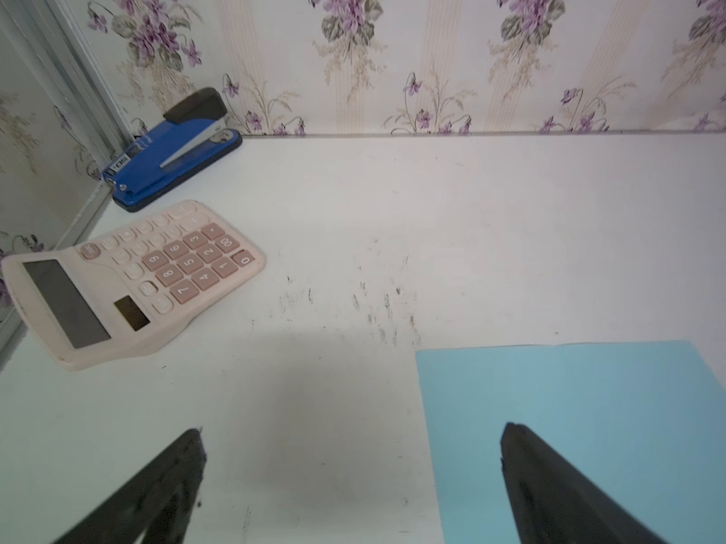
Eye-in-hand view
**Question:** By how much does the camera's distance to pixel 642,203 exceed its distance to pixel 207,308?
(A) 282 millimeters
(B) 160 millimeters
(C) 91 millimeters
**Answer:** C

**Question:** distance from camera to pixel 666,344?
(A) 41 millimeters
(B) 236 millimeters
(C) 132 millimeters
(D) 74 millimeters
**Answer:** B

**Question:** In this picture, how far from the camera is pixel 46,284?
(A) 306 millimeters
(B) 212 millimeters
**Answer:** B

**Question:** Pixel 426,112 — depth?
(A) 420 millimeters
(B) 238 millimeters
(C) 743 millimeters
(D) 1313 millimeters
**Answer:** A

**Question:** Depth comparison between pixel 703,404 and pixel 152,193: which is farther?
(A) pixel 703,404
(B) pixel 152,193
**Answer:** B

